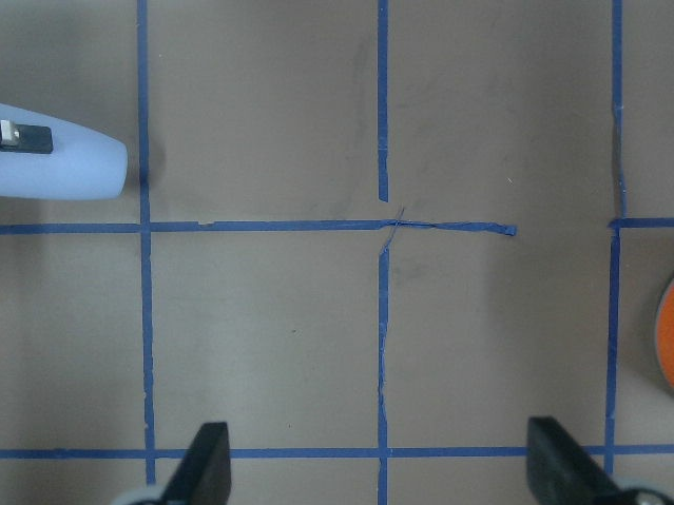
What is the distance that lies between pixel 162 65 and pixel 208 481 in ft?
1.533

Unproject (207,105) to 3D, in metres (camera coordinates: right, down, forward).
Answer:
(-0.131, -0.148, 0.495)

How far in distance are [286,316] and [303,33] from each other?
28.7 centimetres

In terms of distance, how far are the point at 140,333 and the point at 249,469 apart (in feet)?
0.598

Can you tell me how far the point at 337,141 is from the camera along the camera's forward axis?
49.6cm

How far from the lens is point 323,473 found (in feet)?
1.684

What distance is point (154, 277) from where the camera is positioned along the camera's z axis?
504 millimetres

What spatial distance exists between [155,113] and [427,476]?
46.9 cm

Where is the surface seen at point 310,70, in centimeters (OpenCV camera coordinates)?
(-2.6, -18.3, 49.3)

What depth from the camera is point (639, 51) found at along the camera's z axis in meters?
0.490

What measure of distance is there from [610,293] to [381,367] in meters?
0.248

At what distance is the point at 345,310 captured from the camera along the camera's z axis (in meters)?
0.505

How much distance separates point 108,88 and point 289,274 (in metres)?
0.263

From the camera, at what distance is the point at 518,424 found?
1.673 ft

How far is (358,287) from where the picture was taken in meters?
0.503

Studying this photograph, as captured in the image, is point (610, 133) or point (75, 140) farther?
point (610, 133)

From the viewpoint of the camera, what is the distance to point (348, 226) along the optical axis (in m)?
0.501

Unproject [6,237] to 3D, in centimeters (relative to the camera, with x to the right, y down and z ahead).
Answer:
(-34.0, -1.5, 50.3)

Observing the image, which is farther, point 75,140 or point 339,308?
point 339,308

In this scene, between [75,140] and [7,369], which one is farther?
[7,369]

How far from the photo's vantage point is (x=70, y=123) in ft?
1.478
